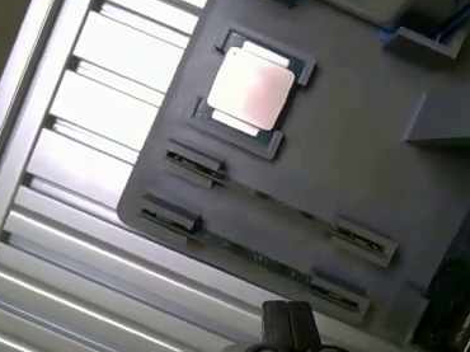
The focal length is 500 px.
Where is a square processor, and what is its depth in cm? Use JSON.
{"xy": [252, 87], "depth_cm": 28.8}
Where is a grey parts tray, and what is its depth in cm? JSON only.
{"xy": [325, 210], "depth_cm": 30.2}
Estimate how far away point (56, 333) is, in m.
0.320
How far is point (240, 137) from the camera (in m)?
0.294
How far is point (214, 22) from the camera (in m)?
0.301
